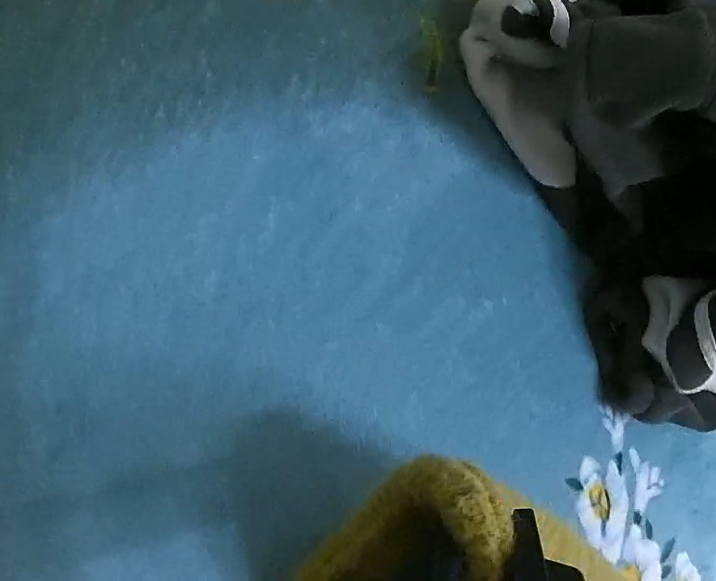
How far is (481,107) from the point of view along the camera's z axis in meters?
0.24

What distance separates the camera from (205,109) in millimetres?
168

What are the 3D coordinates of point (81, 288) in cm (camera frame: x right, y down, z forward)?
(-8.6, -0.5, 13.7)

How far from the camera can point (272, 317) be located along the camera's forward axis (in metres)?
0.17

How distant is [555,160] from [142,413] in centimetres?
21.7

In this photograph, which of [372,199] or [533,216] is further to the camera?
[533,216]

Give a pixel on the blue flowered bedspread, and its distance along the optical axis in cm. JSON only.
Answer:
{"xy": [147, 274], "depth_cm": 14.9}

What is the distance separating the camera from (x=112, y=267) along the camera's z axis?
0.14 meters

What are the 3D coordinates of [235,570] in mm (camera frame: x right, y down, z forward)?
(-44, 86, 139)

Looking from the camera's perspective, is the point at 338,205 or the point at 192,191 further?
the point at 338,205

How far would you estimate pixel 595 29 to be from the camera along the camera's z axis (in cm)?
15.5

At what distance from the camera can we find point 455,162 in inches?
8.74

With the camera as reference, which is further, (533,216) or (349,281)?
(533,216)

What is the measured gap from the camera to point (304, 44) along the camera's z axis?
19.3 cm

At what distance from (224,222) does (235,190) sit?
0.042 feet

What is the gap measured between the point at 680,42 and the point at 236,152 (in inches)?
6.42

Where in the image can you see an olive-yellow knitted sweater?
(438, 511)

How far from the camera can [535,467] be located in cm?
21.0

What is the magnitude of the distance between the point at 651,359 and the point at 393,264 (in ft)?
0.49
